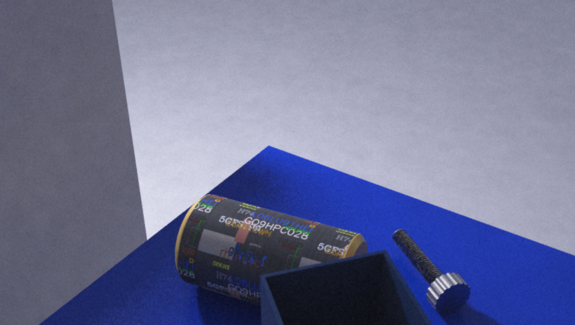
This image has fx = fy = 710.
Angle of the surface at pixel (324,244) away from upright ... 79°
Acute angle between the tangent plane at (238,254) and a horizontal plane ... 51°
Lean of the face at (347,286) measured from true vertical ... 0°
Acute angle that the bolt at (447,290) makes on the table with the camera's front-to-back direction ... 22°
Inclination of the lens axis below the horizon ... 34°
